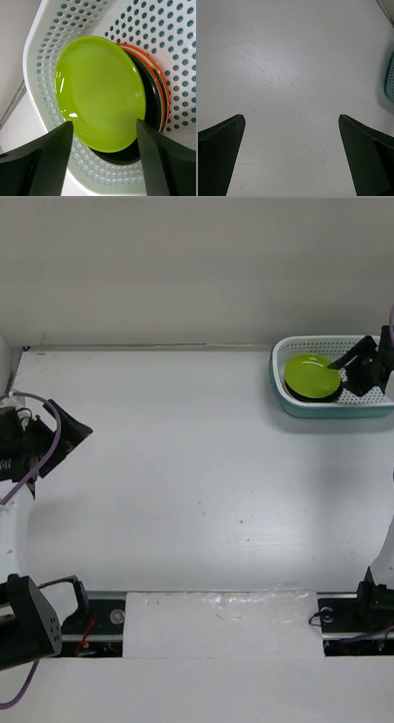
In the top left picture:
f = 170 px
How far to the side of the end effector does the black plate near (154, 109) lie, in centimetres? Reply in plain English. The arm's lateral step to align the jaws with the black plate near (154, 109) is 5.1 centimetres to the right.
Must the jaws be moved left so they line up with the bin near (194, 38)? no
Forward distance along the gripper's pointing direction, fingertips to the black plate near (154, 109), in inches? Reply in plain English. In the gripper's forward direction, the gap from the tips to the black plate near (154, 109) measures 1.0 inches.
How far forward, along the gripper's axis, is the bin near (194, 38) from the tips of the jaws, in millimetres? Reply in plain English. Along the tool axis, the bin near (194, 38) sits beyond the tool tip by 83 millimetres.
